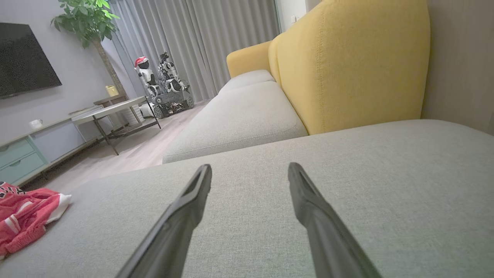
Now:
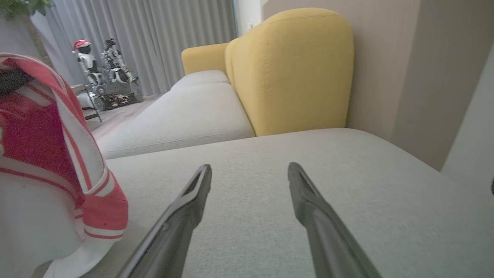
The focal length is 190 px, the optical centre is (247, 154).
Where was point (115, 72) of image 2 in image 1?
[170, 82]
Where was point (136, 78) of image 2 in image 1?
[187, 86]
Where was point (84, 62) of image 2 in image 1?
[144, 76]
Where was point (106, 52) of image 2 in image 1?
[161, 65]
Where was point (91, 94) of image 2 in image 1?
[151, 104]
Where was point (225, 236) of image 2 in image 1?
[290, 252]
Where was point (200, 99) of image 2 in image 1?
[247, 100]
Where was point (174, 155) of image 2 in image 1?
[227, 158]
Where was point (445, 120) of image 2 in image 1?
out of view
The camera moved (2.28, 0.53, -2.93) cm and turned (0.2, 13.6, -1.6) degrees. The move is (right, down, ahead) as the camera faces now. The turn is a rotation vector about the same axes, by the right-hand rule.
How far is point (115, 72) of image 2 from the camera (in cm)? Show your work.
Same point in image 1: (170, 82)
Lens distortion: small
Corrected for the turn = (170, 82) rotated by (-0.2, -13.6, 1.6) degrees = (113, 70)
Shift in x = 113 - 115 = -2 px, too small to triangulate
Depth by eye ≈ 294.2 cm
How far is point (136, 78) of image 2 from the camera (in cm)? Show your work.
Same point in image 1: (187, 86)
Lens distortion: small
Corrected for the turn = (187, 86) rotated by (-0.2, -13.6, 1.6) degrees = (135, 77)
Shift in x = 135 - 136 = -1 px, too small to triangulate
Depth by eye ≈ 308.3 cm
